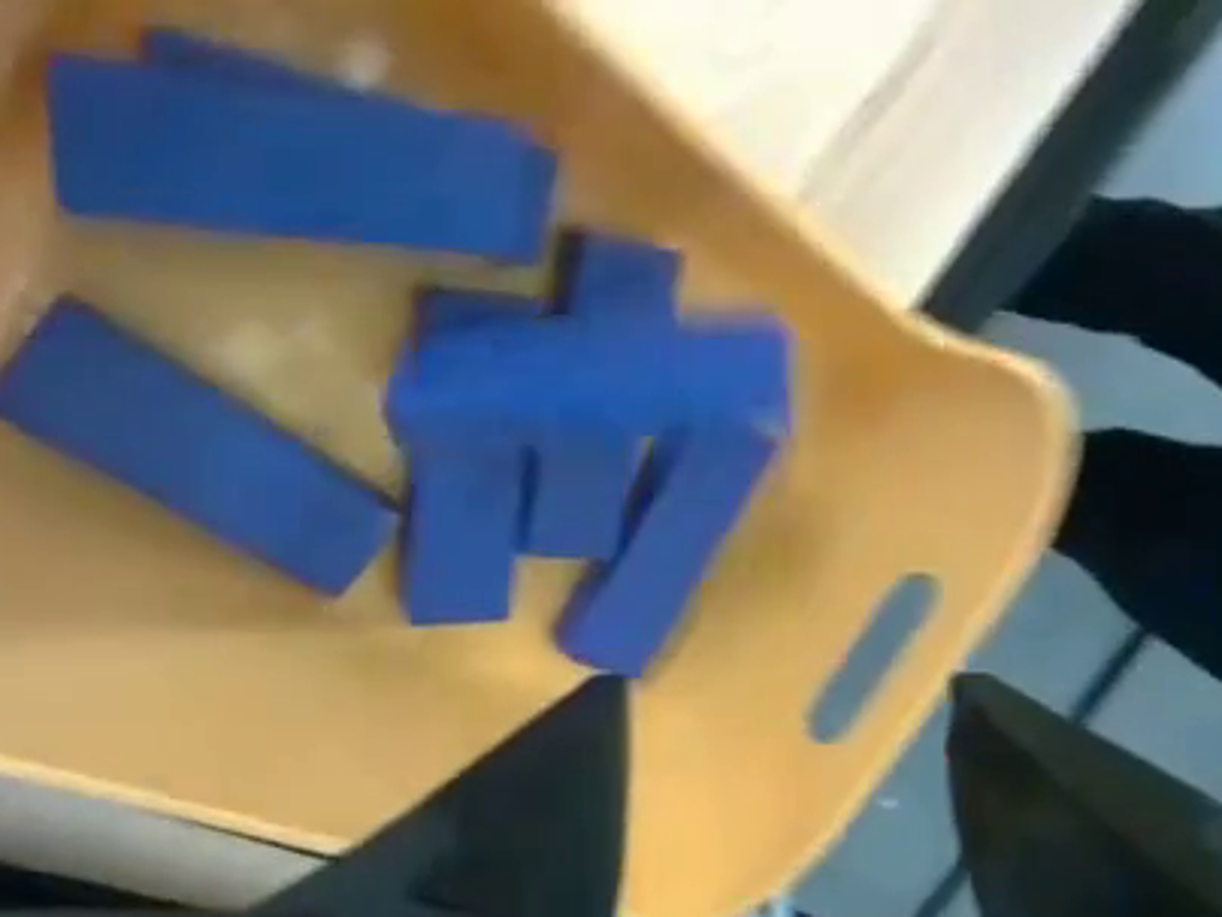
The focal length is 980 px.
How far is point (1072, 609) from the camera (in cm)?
138.2
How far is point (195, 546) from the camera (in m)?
0.20
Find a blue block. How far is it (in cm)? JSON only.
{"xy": [92, 391], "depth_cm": 17.9}
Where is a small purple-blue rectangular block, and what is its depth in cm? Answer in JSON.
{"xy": [470, 473], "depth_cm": 21.9}
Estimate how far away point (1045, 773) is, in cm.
8.1
